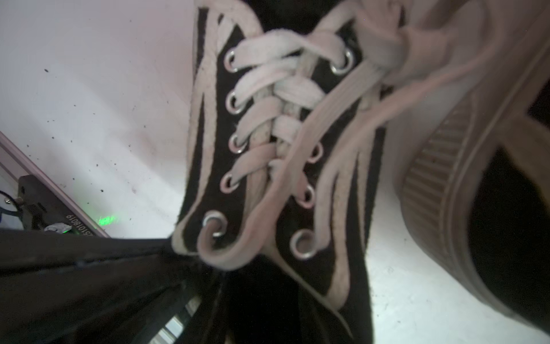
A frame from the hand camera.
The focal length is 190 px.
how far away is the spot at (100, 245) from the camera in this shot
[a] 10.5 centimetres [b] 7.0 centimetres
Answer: b
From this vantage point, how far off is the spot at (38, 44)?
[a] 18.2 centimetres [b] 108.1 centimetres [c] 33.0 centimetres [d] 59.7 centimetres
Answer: a
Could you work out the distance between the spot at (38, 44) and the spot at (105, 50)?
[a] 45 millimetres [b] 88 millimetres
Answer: b
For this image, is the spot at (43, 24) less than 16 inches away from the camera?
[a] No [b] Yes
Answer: b
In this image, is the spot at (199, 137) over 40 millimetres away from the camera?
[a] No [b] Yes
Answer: b
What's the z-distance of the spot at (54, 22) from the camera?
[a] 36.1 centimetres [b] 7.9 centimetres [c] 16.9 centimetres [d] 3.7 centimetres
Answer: c
